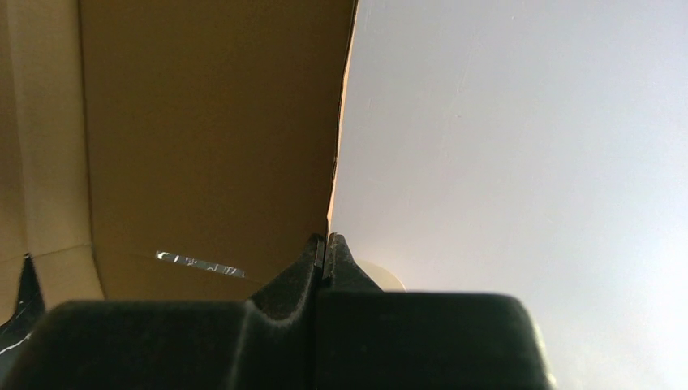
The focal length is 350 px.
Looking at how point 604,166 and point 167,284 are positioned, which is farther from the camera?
point 604,166

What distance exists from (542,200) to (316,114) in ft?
1.939

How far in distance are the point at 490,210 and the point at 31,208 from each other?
62.2cm

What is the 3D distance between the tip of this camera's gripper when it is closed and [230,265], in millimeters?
57

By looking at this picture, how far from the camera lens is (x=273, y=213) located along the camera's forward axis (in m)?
0.163

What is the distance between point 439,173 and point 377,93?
0.175 m

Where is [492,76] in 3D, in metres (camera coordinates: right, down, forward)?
(0.238, -0.196, 0.563)

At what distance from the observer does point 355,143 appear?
615 mm

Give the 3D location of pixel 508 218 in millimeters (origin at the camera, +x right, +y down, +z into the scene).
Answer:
(295, 37, 633)

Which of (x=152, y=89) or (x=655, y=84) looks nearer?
(x=152, y=89)

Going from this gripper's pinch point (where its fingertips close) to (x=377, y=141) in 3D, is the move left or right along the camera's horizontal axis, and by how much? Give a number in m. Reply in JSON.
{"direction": "right", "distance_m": 0.065}

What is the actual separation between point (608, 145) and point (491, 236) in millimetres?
241

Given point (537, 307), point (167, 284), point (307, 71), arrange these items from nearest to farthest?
point (307, 71), point (167, 284), point (537, 307)

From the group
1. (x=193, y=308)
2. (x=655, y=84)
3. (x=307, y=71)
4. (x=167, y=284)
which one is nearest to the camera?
(x=193, y=308)

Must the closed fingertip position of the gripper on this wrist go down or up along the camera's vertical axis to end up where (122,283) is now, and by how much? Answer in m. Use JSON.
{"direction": "down", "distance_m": 0.028}

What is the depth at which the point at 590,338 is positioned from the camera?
692 mm

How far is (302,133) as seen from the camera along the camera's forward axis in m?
0.154

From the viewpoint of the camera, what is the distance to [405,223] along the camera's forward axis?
25.74 inches

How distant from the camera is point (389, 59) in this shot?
1.865 ft

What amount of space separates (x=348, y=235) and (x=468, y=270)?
0.239m

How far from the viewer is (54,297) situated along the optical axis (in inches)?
6.75

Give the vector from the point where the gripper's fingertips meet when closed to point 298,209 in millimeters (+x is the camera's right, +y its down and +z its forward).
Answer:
(-13, -13, 10)

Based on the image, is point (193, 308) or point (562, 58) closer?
point (193, 308)

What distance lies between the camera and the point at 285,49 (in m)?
0.151

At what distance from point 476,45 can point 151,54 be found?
1.701ft

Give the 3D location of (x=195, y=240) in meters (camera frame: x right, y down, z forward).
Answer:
(-0.075, 0.021, 0.177)

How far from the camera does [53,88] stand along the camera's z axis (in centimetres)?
16.0
